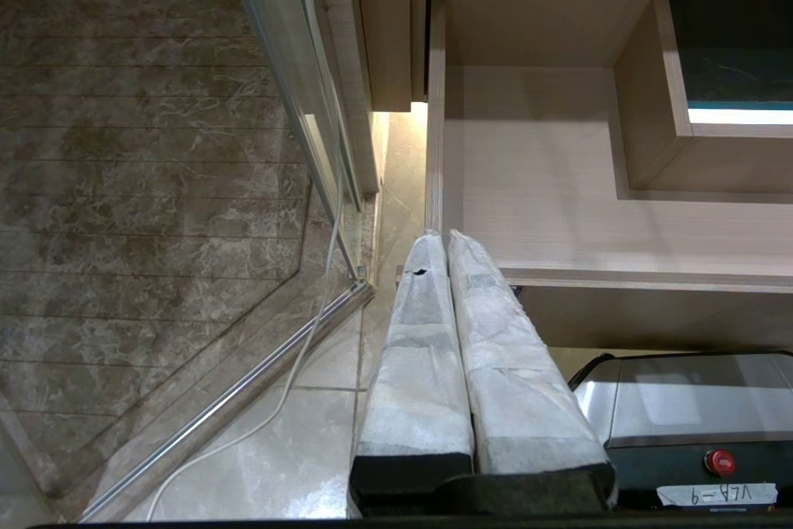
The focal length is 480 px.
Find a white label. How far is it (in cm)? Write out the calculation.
Position in the image: (717, 495)
Edge pixels: (659, 497), (777, 493)
Apparent size = √((777 - 659)² + (497 - 493)²) = 118 px
True size ≈ 12.4 cm
Distance = focal length × true size / apparent size = 480 × 12.4 / 118 = 50.4 cm
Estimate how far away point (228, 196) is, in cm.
84.1
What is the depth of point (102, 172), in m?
0.86
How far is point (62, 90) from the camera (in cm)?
92.6
